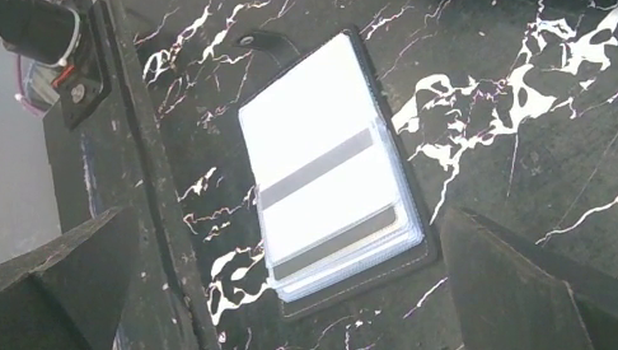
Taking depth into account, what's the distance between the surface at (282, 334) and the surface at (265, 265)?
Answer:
4.4 cm
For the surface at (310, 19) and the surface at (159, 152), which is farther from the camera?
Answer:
the surface at (159, 152)
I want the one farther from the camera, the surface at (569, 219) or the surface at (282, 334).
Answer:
the surface at (282, 334)
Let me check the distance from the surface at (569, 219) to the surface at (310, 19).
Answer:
20.7 cm
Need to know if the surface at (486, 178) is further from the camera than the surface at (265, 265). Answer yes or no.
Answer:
no
